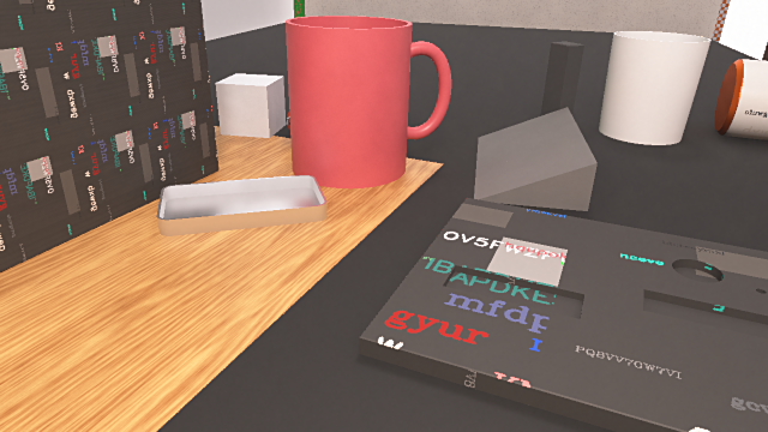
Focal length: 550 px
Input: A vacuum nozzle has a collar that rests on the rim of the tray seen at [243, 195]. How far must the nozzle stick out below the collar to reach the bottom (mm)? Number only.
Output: 9
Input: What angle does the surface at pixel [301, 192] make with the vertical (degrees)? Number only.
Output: 88
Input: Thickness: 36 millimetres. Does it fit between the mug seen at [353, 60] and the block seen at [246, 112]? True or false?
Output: True.
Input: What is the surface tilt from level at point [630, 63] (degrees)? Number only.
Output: 88
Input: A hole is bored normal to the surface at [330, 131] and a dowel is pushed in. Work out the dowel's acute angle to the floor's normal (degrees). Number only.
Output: 90
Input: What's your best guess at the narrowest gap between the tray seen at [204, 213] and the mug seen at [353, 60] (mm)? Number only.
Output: 9
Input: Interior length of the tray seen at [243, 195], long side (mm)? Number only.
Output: 99
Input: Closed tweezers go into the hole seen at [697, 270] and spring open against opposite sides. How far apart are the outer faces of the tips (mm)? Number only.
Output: 24
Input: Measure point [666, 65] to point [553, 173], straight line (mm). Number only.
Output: 205
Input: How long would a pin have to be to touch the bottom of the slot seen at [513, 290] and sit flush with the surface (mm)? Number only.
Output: 4
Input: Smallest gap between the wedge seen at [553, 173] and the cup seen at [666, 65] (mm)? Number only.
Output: 60
